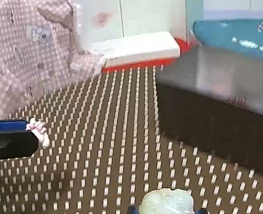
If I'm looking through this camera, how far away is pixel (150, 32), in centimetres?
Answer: 145.4 centimetres
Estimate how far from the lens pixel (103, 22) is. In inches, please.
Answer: 55.1 inches
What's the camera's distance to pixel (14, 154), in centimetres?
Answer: 14.8 centimetres
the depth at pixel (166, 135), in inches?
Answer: 9.9 inches
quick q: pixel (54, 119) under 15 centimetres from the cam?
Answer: No
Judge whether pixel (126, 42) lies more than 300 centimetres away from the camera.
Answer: No
